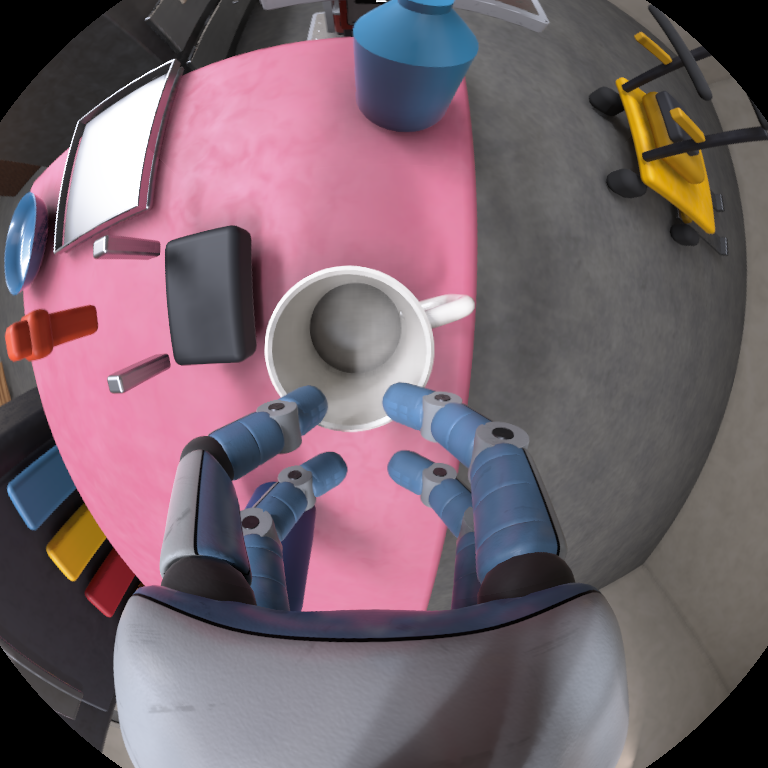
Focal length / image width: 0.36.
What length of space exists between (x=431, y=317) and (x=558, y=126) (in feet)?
4.80

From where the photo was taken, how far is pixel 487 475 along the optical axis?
65 mm

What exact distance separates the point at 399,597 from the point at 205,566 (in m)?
0.47

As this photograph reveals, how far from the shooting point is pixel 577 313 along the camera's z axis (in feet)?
3.27

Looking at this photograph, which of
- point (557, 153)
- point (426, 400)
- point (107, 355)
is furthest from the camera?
point (557, 153)

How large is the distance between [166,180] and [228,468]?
290mm

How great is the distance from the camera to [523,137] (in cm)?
73.1

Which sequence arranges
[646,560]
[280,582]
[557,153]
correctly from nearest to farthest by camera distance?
1. [280,582]
2. [557,153]
3. [646,560]

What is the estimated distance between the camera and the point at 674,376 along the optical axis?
115.5cm

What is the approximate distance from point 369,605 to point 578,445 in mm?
1373

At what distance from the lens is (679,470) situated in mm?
1523

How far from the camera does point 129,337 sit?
20.9 centimetres

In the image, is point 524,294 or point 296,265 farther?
point 524,294

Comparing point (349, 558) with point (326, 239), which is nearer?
point (326, 239)

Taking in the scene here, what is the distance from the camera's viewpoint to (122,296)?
0.635 feet

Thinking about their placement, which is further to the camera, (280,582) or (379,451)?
(379,451)

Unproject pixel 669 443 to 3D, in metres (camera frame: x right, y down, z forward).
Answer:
(2.269, 0.473, 1.358)

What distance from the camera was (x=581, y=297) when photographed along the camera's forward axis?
3.188 feet

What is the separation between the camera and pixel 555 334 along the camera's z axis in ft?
3.35

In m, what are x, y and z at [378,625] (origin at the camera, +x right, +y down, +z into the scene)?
(-0.001, 0.031, 0.026)

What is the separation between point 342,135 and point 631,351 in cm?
162.5

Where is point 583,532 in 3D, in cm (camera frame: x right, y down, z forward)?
(151.8, 113.0, 154.1)

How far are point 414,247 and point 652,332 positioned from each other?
5.636 feet
